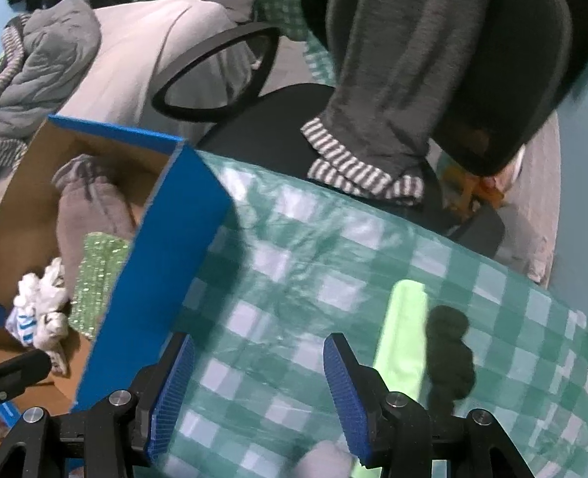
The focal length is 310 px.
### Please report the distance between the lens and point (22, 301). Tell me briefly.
Looks like 25.4 centimeters.

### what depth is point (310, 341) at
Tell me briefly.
Around 25.7 centimeters.

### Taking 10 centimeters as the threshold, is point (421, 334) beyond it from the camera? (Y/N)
Y

